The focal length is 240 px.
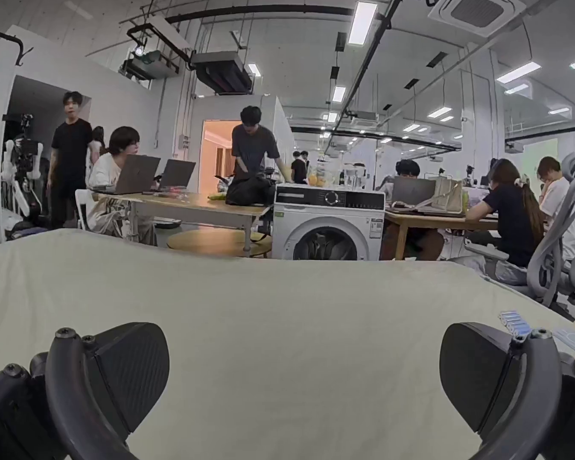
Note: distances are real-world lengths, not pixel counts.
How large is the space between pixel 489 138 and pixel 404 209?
570.5cm

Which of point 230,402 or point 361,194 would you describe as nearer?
point 230,402

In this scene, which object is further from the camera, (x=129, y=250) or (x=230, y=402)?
(x=129, y=250)

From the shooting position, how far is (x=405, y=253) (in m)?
1.350

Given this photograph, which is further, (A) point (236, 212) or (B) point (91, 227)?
(B) point (91, 227)

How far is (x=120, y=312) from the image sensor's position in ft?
1.417

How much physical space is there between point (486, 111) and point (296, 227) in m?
6.412

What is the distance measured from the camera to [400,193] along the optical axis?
1475mm

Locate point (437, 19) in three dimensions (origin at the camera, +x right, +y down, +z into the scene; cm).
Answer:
(193.3, -271.4, 190.5)

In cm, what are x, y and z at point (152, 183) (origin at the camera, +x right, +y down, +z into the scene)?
(-82.7, -26.2, 131.9)

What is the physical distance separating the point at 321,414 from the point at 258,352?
16.1 centimetres

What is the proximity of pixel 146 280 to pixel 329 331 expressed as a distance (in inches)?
19.90

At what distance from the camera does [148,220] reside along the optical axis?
60.88 inches

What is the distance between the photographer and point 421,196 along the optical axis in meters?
1.419

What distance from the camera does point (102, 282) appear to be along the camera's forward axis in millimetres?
538

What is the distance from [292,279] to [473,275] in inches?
27.68

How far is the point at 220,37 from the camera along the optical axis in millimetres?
4757

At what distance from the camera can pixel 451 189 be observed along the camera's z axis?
1.152 meters

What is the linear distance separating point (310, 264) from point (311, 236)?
39.3cm

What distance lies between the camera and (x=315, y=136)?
22.055 feet

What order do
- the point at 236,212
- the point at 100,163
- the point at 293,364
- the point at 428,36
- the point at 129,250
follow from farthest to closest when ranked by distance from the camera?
1. the point at 428,36
2. the point at 100,163
3. the point at 236,212
4. the point at 129,250
5. the point at 293,364

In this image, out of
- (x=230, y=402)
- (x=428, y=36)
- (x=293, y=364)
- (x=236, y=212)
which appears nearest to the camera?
(x=230, y=402)

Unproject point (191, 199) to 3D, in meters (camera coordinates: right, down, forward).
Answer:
(-0.511, -0.153, 1.222)
